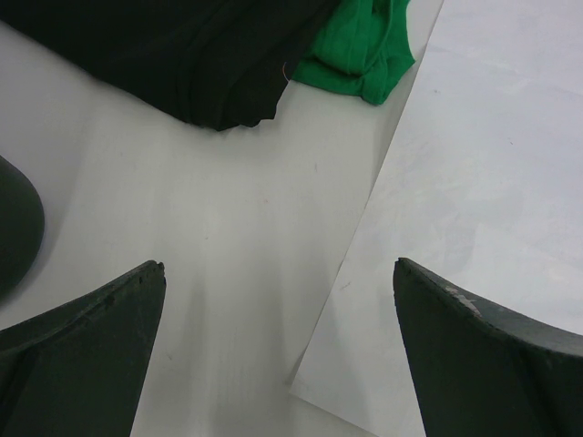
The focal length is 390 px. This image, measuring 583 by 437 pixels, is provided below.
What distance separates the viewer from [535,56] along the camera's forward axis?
11.40 inches

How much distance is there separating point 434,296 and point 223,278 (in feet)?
0.385

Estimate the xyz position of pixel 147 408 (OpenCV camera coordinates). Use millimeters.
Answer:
(-64, 83, 170)

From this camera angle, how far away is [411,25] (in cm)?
29.9

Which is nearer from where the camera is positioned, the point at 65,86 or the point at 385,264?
the point at 385,264

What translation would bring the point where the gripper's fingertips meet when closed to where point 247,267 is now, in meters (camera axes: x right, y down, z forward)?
(-0.018, 0.006, 0.054)

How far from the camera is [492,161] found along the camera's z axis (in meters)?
0.241

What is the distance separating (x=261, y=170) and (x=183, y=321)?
0.312 ft

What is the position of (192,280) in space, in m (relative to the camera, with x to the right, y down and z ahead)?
(-0.050, 0.032, 0.198)

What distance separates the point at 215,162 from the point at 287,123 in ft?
0.173

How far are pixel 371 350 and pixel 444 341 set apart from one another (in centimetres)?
9.1

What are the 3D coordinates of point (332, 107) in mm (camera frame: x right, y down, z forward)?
(27, -72, 256)

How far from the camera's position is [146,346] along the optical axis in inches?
4.94

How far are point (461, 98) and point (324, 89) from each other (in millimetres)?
92

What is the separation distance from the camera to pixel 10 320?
182 mm

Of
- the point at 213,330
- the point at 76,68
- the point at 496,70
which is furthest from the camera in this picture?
the point at 496,70

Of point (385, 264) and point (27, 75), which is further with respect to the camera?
point (27, 75)

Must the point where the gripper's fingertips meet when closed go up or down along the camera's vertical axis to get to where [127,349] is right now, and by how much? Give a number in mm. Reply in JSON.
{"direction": "down", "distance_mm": 18}

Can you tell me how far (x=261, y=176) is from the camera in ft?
0.751

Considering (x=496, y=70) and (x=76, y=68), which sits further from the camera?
(x=496, y=70)

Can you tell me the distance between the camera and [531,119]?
0.260 meters

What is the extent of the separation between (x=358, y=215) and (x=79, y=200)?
0.507 feet

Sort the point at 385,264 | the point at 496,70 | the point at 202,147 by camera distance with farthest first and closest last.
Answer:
the point at 496,70 > the point at 202,147 > the point at 385,264

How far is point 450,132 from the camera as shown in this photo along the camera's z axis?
0.819ft

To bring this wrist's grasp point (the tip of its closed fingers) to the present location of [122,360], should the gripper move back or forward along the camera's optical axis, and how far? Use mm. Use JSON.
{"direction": "back", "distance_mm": 42}

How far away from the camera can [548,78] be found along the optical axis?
279 millimetres

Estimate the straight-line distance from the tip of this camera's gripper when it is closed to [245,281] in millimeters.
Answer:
55
